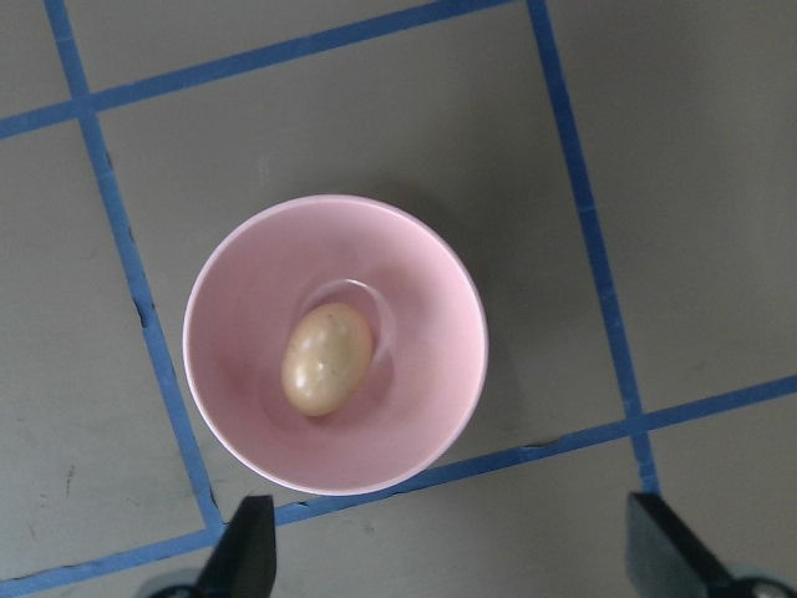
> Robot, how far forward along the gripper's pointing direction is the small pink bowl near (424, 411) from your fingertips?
about 12.3 centimetres
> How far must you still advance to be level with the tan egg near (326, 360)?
about 11.9 centimetres
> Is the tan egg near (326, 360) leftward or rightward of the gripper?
left
